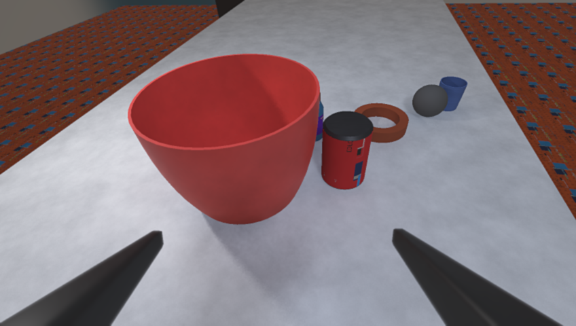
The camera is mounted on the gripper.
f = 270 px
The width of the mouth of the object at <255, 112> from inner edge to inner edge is 24 cm.
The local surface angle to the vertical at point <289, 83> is 3 degrees.
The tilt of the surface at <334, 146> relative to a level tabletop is 90 degrees.
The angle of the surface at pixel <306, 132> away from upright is 2 degrees.
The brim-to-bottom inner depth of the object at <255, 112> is 17 cm.
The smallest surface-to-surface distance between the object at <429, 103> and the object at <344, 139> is 20 cm.
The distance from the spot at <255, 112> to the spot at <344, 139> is 20 cm.
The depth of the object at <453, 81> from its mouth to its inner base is 5 cm.
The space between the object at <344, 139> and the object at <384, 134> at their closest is 8 cm.
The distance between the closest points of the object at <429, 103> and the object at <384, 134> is 3 cm.
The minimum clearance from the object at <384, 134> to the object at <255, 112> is 14 cm.
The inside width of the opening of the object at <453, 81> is 5 cm.
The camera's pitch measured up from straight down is 47 degrees.
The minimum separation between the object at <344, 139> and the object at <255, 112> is 1 cm.
